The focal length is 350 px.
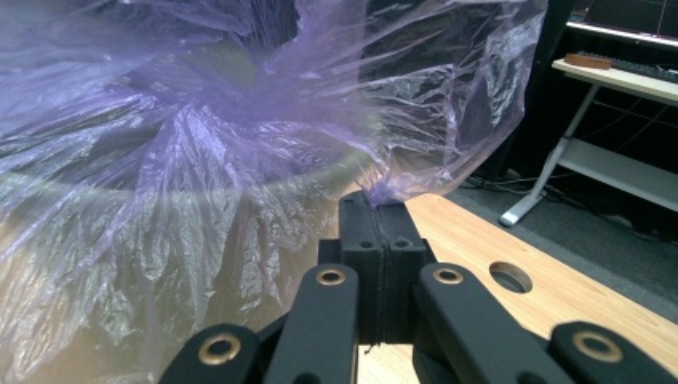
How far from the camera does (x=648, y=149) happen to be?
1.58m

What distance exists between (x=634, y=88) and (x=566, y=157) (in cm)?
54.8

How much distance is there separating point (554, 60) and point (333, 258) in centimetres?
167.3

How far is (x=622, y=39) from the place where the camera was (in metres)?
1.38

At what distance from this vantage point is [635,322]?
37.5cm

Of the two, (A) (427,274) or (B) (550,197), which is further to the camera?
(B) (550,197)

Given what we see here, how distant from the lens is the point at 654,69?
132.3 cm

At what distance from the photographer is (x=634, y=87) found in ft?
3.85

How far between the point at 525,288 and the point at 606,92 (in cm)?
162.6

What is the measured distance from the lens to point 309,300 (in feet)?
0.22

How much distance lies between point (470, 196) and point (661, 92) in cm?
84.5

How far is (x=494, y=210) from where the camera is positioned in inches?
68.04

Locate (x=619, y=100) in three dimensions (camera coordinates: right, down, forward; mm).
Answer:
(1266, -414, 1552)

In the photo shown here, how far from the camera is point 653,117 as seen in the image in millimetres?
1526

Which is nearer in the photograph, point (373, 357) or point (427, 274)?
point (427, 274)

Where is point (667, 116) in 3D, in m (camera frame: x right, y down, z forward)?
(1.426, -0.329, 1.498)

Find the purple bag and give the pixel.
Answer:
[199, 184]

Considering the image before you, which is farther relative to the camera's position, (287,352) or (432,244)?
(432,244)
